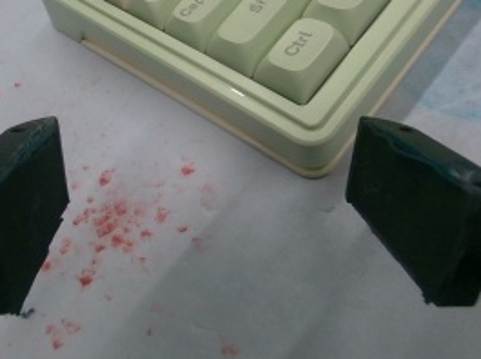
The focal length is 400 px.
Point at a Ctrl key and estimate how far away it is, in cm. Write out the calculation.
Pixel: (304, 58)
Endpoints: (276, 91), (328, 26)
Span in pixels = √((328 − 276)² + (91 − 26)²) = 83 px
Actual span ≈ 2.2 cm
Distance = focal length × actual span / span in pixels = 400 × 2.2 / 83 = 10.6 cm
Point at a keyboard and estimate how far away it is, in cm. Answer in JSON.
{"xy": [276, 35], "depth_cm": 11.6}
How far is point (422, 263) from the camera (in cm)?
7.9
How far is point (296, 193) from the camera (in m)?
0.122
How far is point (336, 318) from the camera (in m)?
0.104
